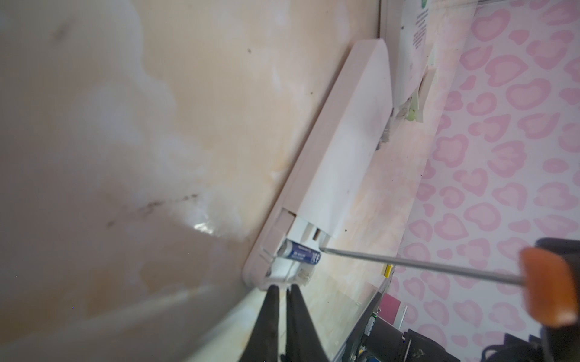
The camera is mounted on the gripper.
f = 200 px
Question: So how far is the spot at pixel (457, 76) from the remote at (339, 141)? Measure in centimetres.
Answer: It comes to 72.7 cm.

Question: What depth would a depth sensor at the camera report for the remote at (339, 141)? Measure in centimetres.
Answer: Somewhere near 9.6 cm.

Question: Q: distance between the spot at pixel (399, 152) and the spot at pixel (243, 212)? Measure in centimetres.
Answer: 25.6 cm

